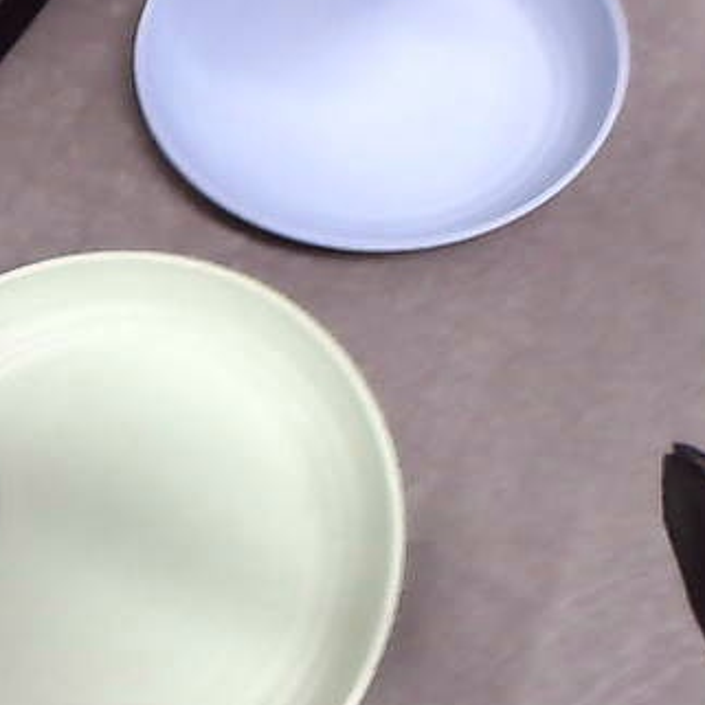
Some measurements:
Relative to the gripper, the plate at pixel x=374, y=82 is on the right.
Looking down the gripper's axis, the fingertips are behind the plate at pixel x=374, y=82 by 317 millimeters.
